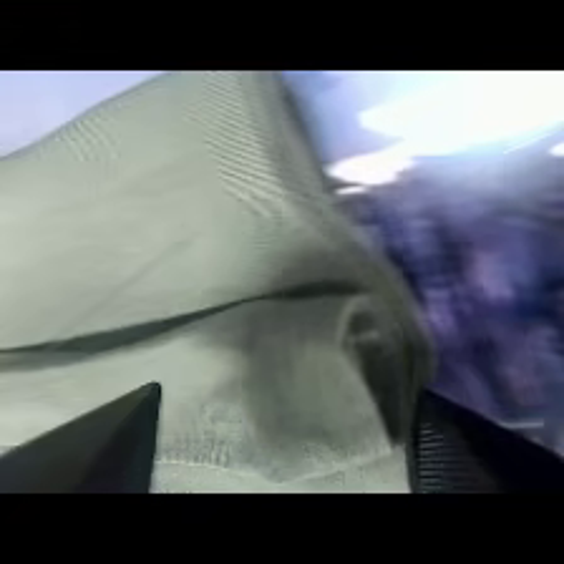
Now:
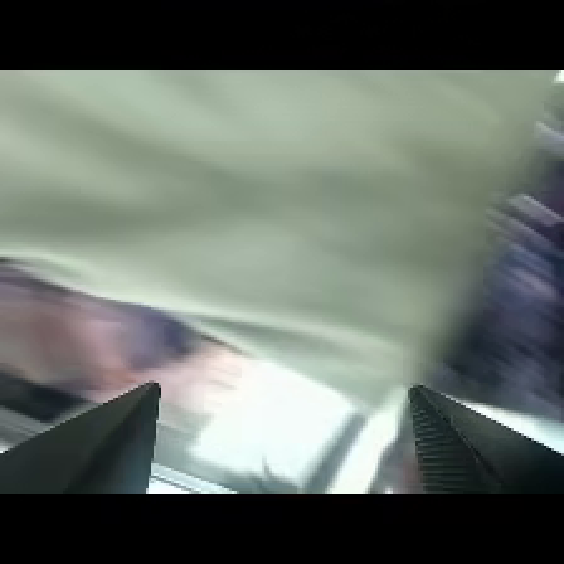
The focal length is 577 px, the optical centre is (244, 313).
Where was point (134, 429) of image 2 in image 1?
on the gripper
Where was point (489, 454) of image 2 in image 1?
on the gripper
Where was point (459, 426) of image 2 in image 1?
on the gripper
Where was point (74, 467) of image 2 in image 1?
on the gripper
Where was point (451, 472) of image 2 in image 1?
on the gripper
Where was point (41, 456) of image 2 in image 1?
on the gripper
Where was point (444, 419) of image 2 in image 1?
on the gripper
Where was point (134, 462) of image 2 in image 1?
on the gripper
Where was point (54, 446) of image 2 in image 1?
on the gripper
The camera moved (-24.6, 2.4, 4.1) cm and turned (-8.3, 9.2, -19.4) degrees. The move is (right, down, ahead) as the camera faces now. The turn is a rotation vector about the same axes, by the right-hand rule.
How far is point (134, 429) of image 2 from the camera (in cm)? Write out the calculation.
Same point in image 1: it moves with the camera, so can't triangulate
Depth ≈ 14.9 cm
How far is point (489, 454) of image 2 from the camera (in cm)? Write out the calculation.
Same point in image 1: it moves with the camera, so can't triangulate
Depth ≈ 12.4 cm
